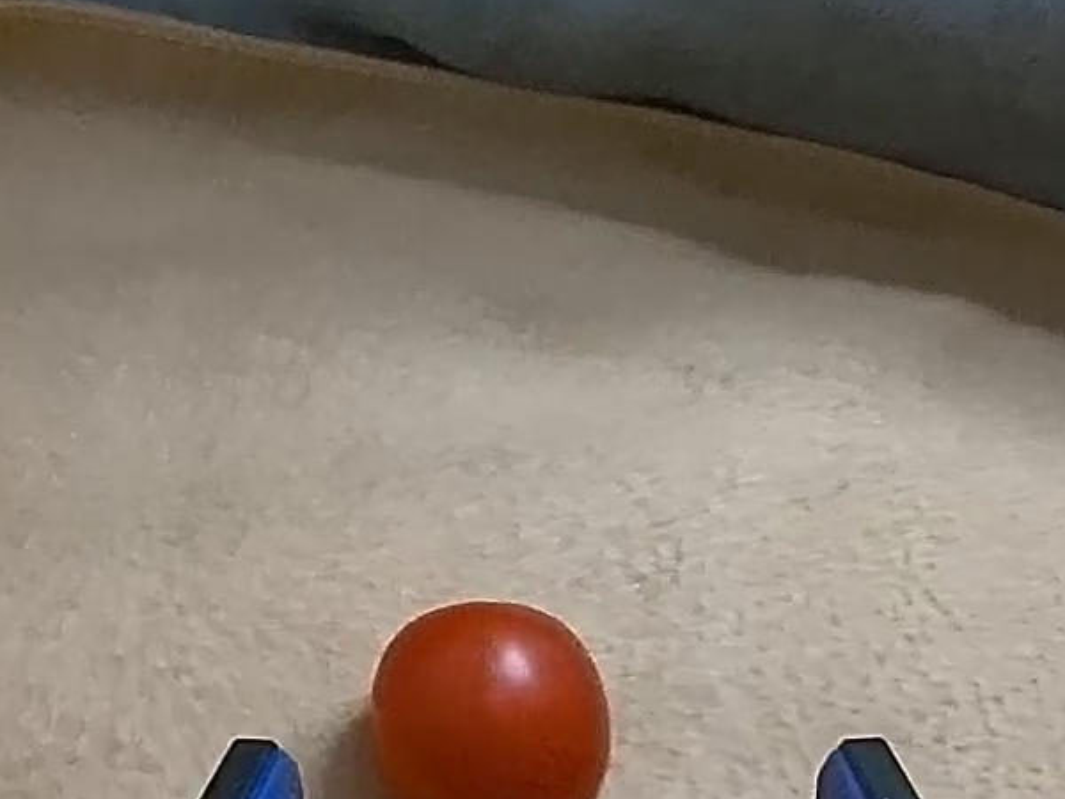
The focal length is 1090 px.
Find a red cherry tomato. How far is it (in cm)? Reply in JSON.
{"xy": [489, 696], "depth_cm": 12.6}
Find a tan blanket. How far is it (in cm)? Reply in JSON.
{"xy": [15, 400], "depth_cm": 16.1}
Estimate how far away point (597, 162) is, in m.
0.233
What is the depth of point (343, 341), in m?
0.189
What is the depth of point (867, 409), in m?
0.214
